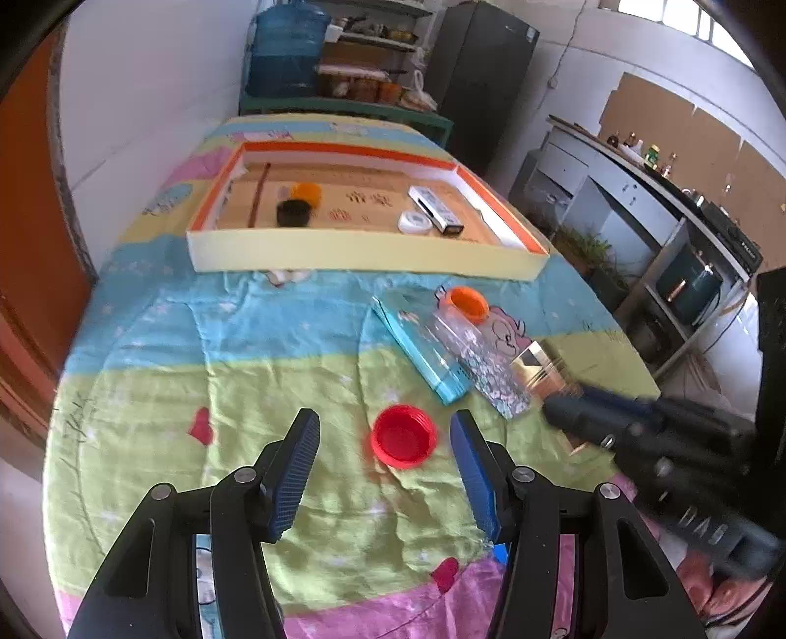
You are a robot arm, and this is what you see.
### How much jaw opening does the red cap require?
A. 2 centimetres
B. 3 centimetres
B

### Roughly how far is the bedspread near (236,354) from the red cap near (404,435) in the actual scene?
A. 5 centimetres
B. 19 centimetres
C. 10 centimetres
D. 37 centimetres
C

### Let me know the depth of the bedspread.
A. 6 centimetres
B. 10 centimetres
C. 24 centimetres
D. 15 centimetres
D

